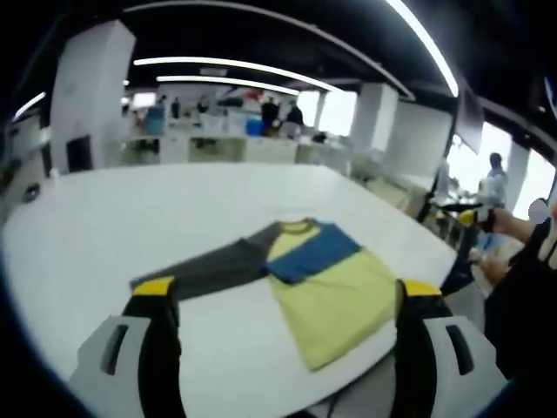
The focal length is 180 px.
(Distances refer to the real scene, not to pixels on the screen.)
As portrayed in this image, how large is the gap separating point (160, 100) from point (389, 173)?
21.436ft

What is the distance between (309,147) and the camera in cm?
303.4

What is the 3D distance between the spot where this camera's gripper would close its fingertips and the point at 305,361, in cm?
24.6

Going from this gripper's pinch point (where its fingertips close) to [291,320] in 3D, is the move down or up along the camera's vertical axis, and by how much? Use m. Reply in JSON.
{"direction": "down", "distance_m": 0.175}

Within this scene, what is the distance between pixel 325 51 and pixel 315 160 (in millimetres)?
2751

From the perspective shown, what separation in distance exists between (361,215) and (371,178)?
3.08 metres

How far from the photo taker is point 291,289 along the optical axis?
372 millimetres

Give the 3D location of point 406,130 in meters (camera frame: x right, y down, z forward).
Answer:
(3.344, -2.009, 3.997)

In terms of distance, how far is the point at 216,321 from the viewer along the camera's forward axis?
0.27 metres

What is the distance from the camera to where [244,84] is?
5.42 meters

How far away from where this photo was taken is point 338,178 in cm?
126.3

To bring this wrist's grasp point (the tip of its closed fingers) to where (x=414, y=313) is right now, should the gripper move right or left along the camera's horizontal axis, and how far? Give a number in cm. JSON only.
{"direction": "right", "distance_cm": 6.5}

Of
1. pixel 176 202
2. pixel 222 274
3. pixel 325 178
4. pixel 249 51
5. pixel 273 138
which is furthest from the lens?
pixel 249 51

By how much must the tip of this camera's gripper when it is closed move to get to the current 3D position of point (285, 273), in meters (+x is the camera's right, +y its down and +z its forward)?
(0.004, 0.113, 0.283)

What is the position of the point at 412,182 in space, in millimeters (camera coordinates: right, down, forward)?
(1734, -283, 2070)

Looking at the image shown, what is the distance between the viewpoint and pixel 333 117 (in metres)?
5.16

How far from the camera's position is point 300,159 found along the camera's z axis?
10.148 feet

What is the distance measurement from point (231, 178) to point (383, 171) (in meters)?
3.43

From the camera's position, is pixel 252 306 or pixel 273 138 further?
pixel 273 138

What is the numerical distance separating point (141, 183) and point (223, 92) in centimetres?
624.7

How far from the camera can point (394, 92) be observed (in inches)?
138.45

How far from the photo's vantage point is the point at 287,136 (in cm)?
280.9

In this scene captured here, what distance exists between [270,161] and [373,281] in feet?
7.97

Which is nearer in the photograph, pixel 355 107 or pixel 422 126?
pixel 422 126

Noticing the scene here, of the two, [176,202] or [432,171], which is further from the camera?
[432,171]

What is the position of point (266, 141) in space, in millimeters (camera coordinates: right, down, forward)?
(-259, -865, 2487)

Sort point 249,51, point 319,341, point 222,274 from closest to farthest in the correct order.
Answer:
point 319,341, point 222,274, point 249,51
